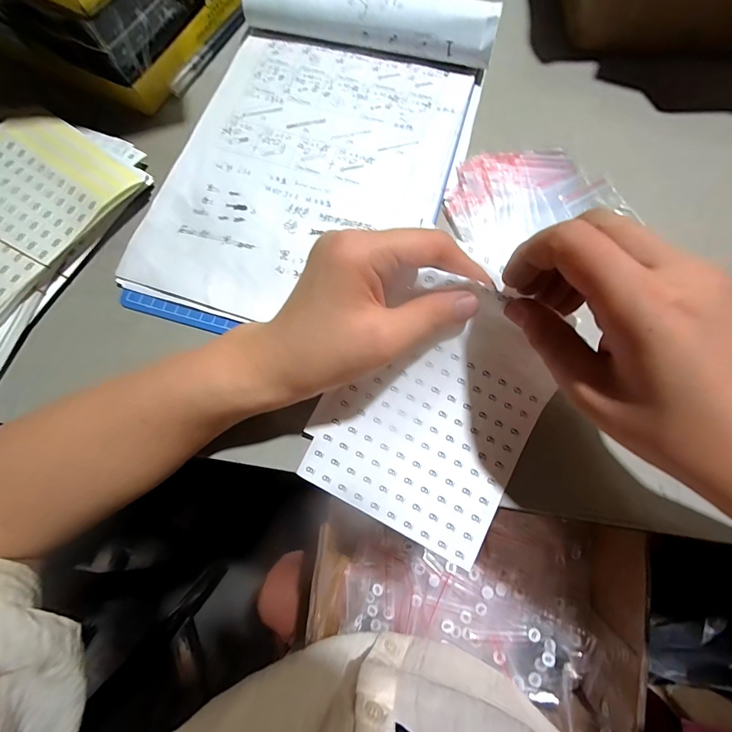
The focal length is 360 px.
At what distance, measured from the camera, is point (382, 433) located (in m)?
0.242

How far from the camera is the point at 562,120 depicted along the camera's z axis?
12.02 inches

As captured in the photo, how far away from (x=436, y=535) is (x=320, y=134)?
1.052 feet

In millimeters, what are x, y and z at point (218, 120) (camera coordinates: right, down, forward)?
(-124, -209, 311)

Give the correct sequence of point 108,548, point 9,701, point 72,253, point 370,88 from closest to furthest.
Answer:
point 9,701, point 72,253, point 370,88, point 108,548

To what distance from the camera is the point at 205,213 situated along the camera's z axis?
290 mm

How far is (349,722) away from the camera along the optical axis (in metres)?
0.212

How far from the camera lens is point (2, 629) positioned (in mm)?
181

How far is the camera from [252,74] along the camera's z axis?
0.318 m

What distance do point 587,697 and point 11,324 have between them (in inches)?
21.16

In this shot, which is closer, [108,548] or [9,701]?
[9,701]

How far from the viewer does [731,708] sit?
1.508 feet

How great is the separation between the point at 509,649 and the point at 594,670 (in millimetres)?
72

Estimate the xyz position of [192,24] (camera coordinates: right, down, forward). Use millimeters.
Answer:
(-148, -295, 315)

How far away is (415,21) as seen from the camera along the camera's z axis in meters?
0.289

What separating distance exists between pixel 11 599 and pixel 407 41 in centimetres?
46.5

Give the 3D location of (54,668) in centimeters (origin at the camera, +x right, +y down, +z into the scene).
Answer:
(-15.8, 15.5, 19.5)

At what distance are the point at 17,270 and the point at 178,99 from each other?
19.8cm

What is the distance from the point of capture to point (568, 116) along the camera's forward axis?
0.306 m

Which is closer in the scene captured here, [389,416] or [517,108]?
[389,416]

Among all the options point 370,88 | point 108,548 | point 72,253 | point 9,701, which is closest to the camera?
point 9,701

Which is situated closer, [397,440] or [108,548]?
[397,440]

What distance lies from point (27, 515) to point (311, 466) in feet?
0.492
